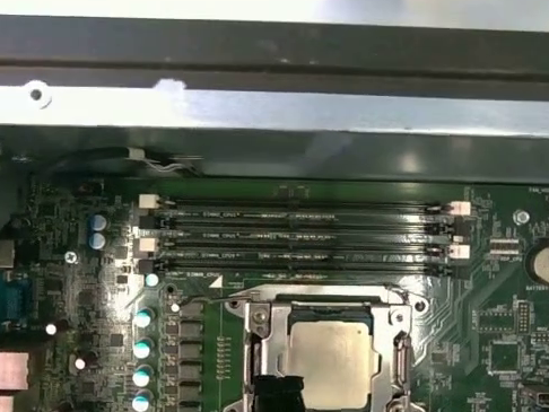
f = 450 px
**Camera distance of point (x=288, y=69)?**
About 3.1 inches.

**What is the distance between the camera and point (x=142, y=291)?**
About 8.6 inches.

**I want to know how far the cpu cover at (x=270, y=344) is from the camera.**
About 8.5 inches.

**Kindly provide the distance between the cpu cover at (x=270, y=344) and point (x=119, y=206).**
About 4.0 inches.

